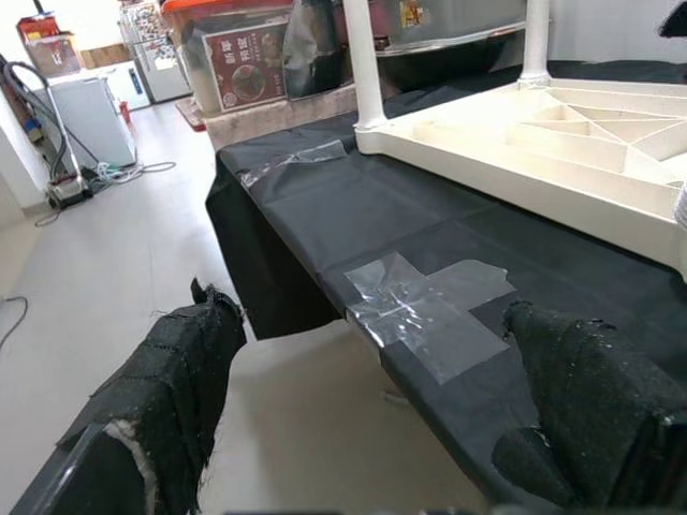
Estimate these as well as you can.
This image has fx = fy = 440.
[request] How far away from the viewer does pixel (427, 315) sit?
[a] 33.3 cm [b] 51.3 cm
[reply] a
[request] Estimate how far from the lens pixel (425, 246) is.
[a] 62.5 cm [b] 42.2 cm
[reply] b
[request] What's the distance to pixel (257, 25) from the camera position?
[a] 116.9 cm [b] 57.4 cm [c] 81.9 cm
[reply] a
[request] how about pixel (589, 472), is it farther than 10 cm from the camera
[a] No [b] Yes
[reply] a
